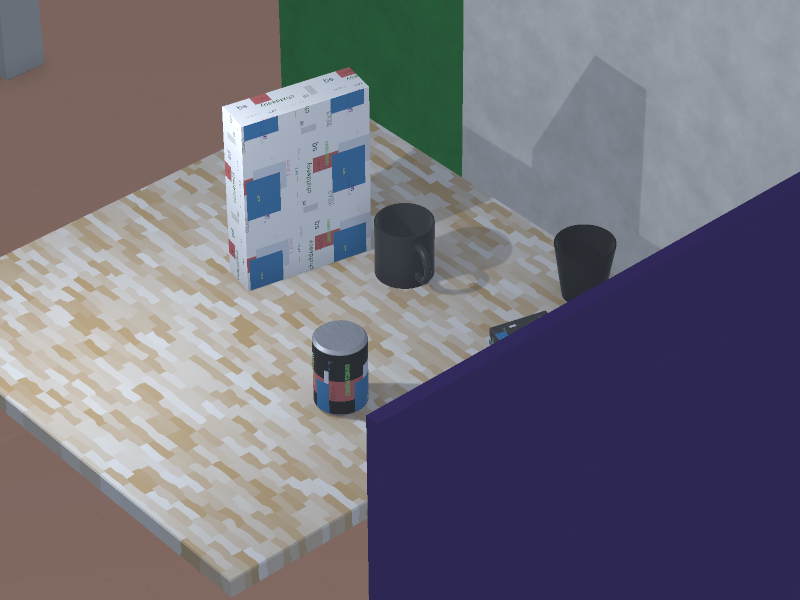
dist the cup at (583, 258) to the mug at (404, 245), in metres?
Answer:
0.26
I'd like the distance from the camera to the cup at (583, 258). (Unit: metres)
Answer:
4.26
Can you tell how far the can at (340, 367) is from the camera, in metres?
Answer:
3.99
